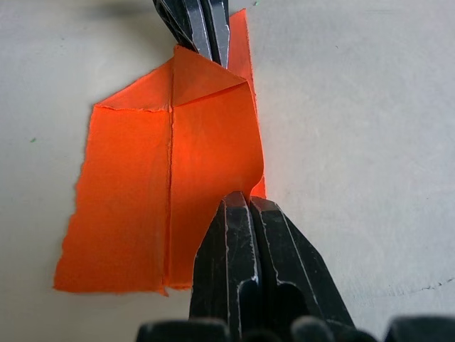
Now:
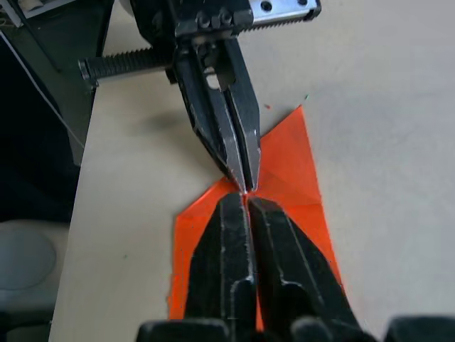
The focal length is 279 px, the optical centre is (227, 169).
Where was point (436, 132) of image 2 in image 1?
[382, 46]
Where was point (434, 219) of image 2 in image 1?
[369, 125]
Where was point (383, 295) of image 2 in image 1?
[310, 189]
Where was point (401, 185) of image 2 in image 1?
[341, 93]
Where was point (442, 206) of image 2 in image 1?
[378, 113]
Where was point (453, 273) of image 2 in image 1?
[379, 171]
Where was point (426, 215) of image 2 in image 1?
[362, 120]
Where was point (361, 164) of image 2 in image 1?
[303, 70]
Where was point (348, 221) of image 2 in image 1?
[283, 121]
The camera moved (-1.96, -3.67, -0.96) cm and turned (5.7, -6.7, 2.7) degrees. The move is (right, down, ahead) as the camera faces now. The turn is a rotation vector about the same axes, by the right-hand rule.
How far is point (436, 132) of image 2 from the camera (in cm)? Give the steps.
In image 1: (382, 46)
Lens distortion: too large to triangulate
Estimated depth ~ 15.8 cm
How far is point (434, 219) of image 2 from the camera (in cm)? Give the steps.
In image 1: (369, 125)
Lens distortion: small
Corrected for the turn = (369, 125) rotated by (-5.7, 6.7, -2.7) degrees = (409, 143)
Disparity in y = 143 - 219 = -76 px
Pixels from centre = 143 - 169 = -26 px
Depth = (focal length * move down - pixels from centre * move ahead) / disparity = (279 * (-3.67) - (-26) * (-0.96)) / (-76) = (-1023.93 - 24.96) / (-76) = -1048.89 / (-76) = 13.8 cm
